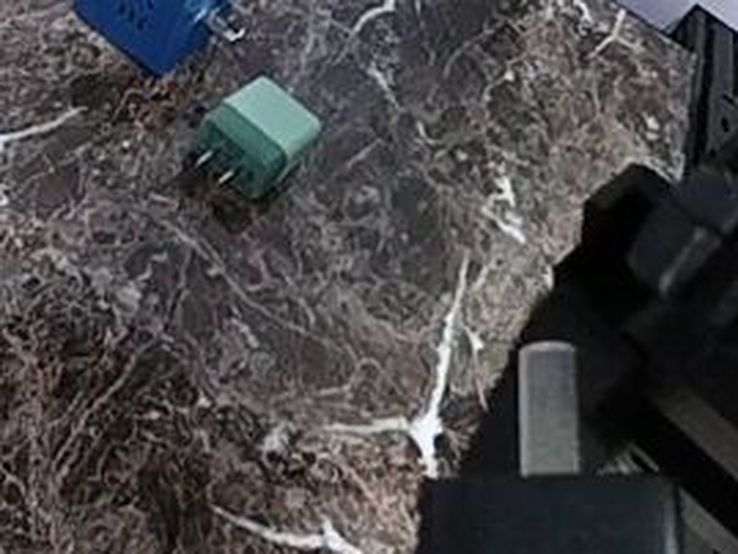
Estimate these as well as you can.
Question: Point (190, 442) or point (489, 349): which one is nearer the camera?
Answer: point (190, 442)

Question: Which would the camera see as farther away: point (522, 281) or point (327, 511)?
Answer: point (522, 281)

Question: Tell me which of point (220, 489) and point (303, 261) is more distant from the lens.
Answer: point (303, 261)

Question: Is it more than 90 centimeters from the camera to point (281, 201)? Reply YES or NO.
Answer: NO

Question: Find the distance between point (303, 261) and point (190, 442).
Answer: 10.4 centimeters

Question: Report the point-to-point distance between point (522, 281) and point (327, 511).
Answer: 16.8 centimeters

